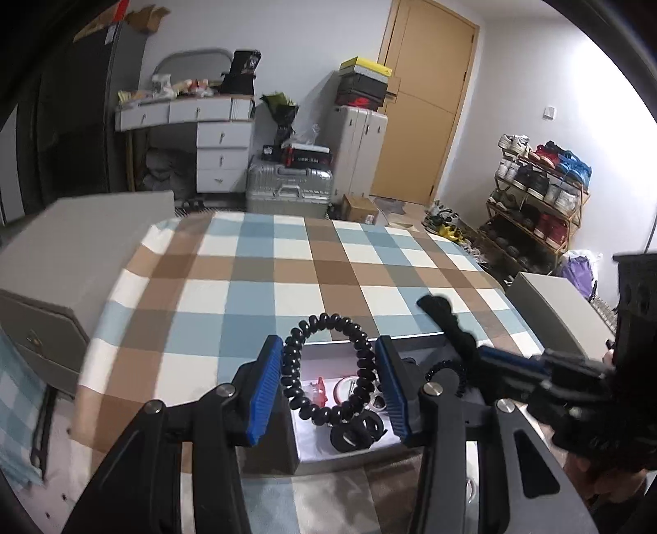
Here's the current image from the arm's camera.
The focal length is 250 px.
Checking the surface at [428, 155] against the surface at [287, 369], the farther from the camera turns out to be the surface at [428, 155].
From the lens, the surface at [536, 219] is about 1.1m away.
Between the surface at [395, 222] and the surface at [514, 334], the one that comes first in depth is the surface at [514, 334].
A straight line from the surface at [287, 369] to the surface at [514, 334] would be 0.4m long.
In camera coordinates, the surface at [458, 89] has a depth of 1.6m.
The z-distance from the camera to the surface at [425, 170] is 2.1m.
The distance of the surface at [536, 219] from the surface at [425, 170] is about 1.3m.
